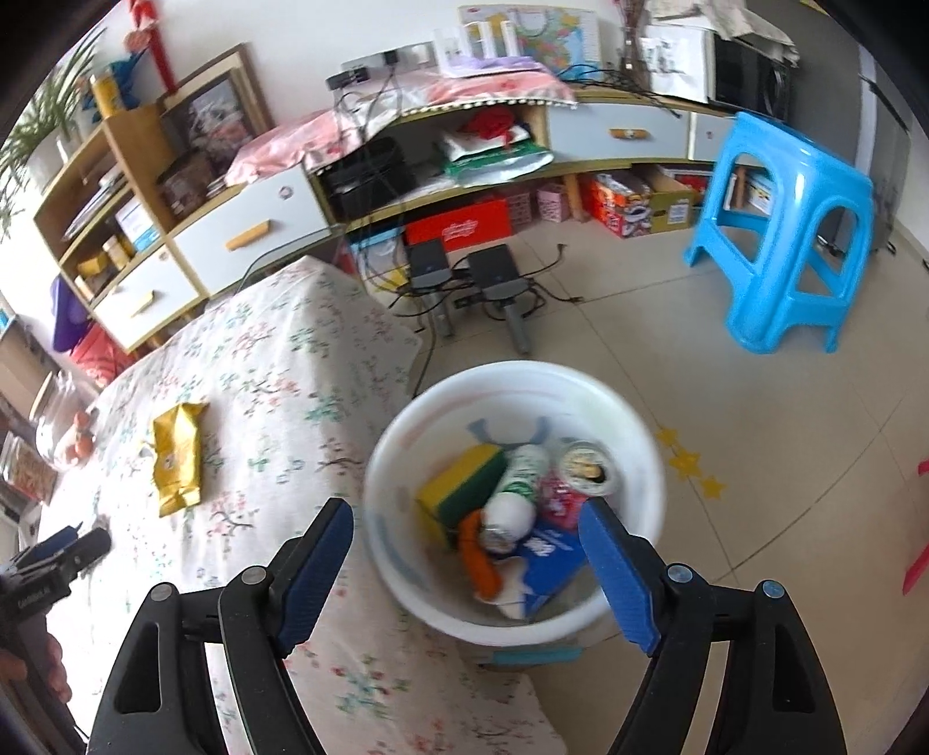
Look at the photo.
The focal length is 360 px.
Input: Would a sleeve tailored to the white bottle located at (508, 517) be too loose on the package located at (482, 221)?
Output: No
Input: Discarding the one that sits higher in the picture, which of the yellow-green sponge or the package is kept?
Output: The yellow-green sponge
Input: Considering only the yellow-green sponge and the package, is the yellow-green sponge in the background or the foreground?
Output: The foreground
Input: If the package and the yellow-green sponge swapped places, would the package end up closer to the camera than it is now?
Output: Yes
